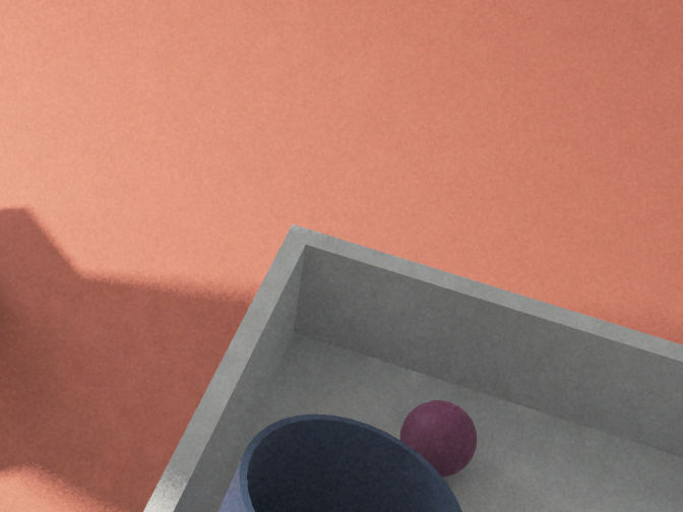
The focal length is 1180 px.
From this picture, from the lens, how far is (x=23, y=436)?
610 millimetres

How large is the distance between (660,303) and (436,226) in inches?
5.81

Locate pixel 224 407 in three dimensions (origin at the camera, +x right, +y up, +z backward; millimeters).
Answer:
(-54, -70, -545)

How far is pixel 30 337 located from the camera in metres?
0.655

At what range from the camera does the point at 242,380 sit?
56.7 cm

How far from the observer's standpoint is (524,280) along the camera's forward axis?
73.2cm

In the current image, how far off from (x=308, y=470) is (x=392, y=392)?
0.175m

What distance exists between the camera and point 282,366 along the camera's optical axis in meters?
0.658

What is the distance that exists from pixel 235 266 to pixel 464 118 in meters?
0.225

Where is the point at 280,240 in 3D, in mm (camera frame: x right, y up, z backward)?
(-38, 10, -732)

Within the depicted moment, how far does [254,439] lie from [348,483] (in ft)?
0.204

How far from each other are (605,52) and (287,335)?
406mm

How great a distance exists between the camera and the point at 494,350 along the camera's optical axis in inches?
25.04

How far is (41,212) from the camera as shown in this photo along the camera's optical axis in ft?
2.374

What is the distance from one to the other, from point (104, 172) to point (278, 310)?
20.8 cm

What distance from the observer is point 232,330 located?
67.6cm

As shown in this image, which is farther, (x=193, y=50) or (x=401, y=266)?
(x=193, y=50)

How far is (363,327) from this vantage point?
0.656m

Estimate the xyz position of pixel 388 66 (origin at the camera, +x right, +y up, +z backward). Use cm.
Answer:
(3.5, 14.0, -87.2)
